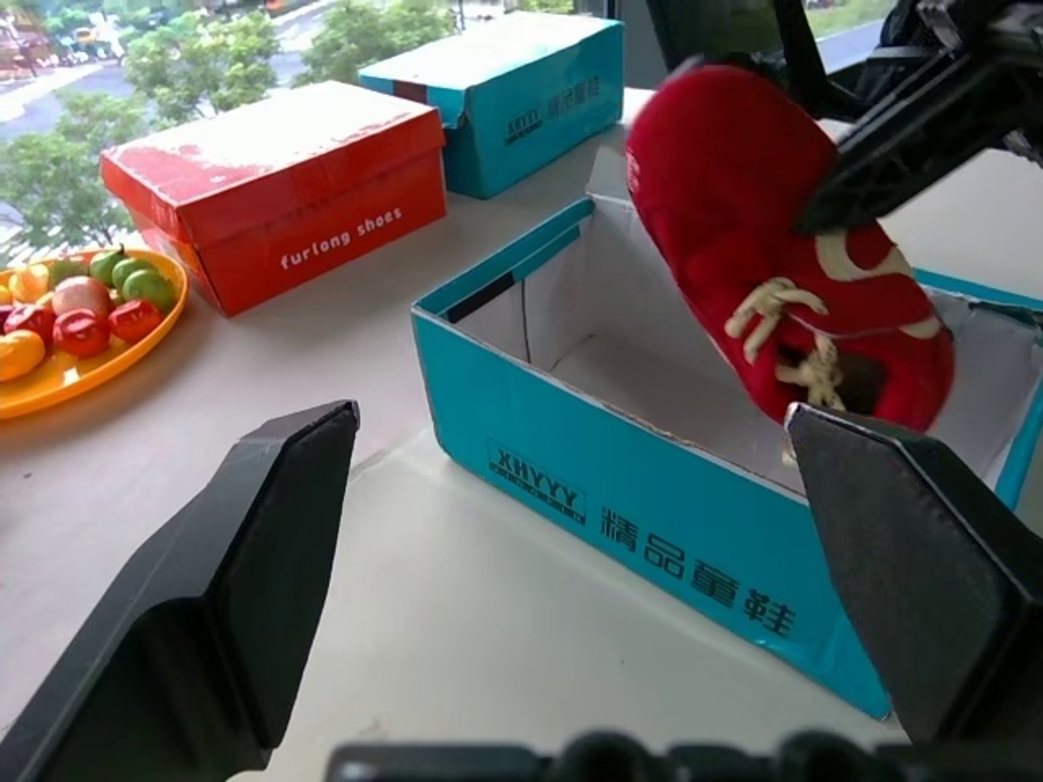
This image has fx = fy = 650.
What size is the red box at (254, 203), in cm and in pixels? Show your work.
Actual span: about 24.7 cm
Opposite edges: (145, 240), (444, 141)
Span in pixels = sqrt((444 - 145)^2 + (240 - 141)^2) = 315 px
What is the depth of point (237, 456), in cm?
7.6
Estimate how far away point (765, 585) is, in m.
0.21
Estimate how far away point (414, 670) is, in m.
0.25
